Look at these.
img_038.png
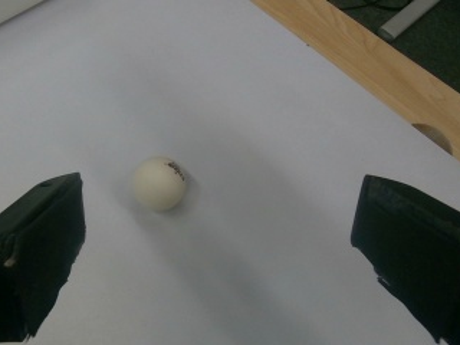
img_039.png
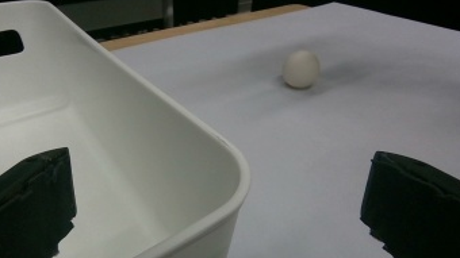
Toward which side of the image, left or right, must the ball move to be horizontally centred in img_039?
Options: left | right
left
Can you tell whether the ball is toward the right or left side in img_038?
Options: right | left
left
